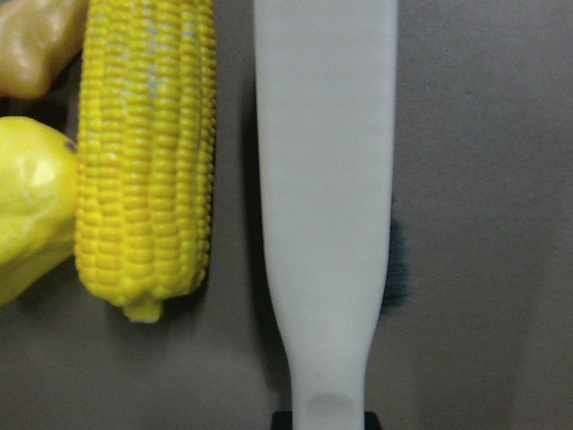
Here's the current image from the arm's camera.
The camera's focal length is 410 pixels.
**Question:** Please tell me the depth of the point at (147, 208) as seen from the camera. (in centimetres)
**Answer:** 13.7 centimetres

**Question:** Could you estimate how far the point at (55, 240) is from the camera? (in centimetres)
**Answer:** 15.2 centimetres

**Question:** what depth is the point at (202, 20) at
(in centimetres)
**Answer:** 15.3 centimetres

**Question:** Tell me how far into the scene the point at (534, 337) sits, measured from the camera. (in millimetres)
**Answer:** 166 millimetres

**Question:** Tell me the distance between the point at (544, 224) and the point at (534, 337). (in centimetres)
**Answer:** 4.6 centimetres

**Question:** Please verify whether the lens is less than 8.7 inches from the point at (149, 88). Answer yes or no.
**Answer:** Yes

